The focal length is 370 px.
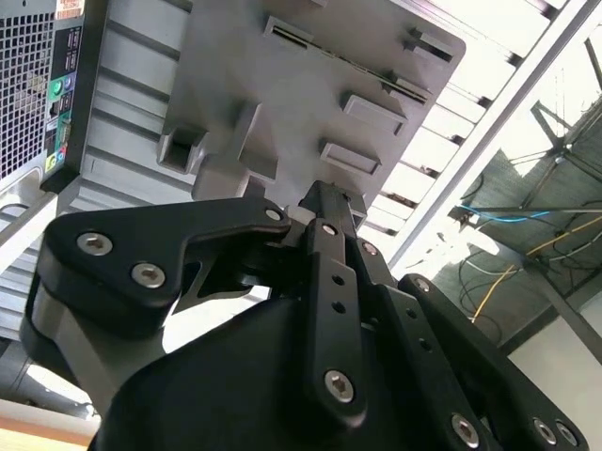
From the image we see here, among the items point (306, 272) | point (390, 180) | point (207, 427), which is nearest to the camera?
point (207, 427)

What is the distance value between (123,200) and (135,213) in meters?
0.34

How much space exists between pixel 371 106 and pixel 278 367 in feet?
0.94

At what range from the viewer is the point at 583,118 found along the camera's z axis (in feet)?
3.83

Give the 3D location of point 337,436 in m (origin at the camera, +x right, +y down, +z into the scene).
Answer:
(0.006, 0.035, 0.061)

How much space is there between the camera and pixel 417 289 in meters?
0.12

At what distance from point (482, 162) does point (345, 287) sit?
1.081 feet

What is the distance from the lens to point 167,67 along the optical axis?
0.32 metres

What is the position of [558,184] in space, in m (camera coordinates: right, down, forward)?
(0.905, -0.133, 1.290)

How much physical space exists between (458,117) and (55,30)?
0.33 m

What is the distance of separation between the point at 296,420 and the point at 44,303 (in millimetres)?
55

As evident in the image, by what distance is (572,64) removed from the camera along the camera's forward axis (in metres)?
1.09

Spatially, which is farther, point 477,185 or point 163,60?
point 477,185

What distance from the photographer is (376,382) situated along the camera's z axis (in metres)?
0.08

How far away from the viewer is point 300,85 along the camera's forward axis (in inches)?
12.68

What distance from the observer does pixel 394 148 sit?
0.35 metres

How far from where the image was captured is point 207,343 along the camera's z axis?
0.07 metres

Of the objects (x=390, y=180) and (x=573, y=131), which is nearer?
(x=390, y=180)

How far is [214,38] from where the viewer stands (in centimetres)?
30.3

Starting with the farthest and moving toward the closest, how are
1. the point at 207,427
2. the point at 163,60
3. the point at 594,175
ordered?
the point at 594,175 > the point at 163,60 > the point at 207,427

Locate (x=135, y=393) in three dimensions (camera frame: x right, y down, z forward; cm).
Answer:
(-2.5, 2.6, 5.6)

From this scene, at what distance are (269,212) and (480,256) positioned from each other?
1531 millimetres

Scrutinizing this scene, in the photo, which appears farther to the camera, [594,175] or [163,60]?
[594,175]
